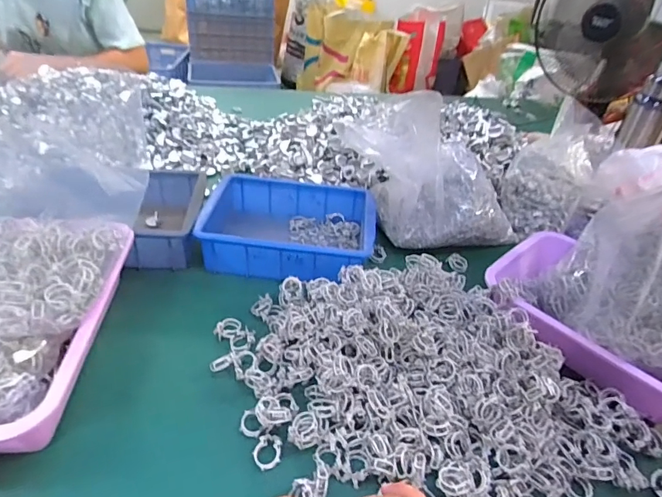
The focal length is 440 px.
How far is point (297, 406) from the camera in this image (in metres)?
0.455

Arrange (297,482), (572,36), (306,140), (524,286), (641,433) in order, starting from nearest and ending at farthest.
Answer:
(297,482) < (641,433) < (524,286) < (306,140) < (572,36)

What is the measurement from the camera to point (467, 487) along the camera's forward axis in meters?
0.382

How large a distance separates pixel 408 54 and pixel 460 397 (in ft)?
8.267

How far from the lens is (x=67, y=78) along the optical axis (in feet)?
2.800

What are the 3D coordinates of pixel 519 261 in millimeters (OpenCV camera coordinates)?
(260, 17, 606)

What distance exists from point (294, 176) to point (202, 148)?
0.221 m

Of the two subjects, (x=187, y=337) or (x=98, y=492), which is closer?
(x=98, y=492)

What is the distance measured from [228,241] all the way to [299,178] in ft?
0.789

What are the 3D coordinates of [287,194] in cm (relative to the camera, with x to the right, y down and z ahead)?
(-7.2, -8.8, 72.4)

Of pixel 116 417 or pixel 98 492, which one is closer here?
pixel 98 492

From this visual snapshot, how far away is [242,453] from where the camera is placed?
16.88 inches

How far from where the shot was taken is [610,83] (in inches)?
46.11

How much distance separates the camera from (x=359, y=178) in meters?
0.786

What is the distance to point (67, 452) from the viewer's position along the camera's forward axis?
0.424 metres

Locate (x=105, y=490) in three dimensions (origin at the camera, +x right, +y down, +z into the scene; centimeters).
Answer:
(-20.9, 22.4, 40.8)

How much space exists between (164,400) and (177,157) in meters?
0.503

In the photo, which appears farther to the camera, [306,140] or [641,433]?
[306,140]

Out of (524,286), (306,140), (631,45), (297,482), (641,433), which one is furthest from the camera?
(631,45)

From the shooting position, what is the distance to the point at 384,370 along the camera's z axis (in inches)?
18.98

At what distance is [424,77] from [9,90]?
230.9cm

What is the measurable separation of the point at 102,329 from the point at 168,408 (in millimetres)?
142

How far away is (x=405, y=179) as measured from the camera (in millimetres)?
656
